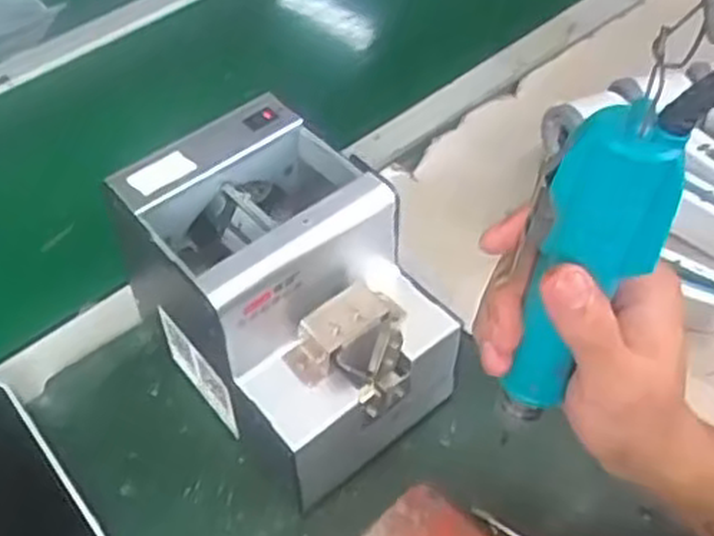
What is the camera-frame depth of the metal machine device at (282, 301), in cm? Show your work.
Edge pixels: (186, 134), (399, 439)
Actual size across the view ≈ 22.3 cm
Size in the image = √((399 − 186)² + (439 − 134)²) = 372 px
Focal length ≈ 810 px
Depth = focal length × actual size / size in the image = 810 × 22.3 / 372 = 48.6 cm
